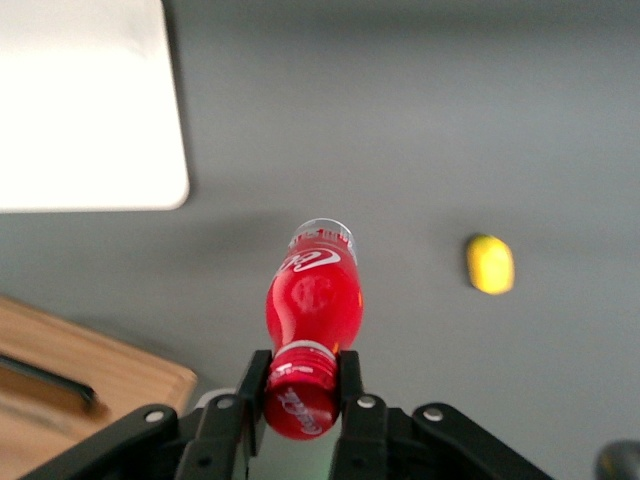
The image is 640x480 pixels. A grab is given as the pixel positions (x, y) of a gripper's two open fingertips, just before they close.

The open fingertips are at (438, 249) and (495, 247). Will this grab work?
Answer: No

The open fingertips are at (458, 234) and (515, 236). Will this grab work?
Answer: No

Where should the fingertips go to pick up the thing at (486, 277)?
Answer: [[457, 263], [513, 260]]

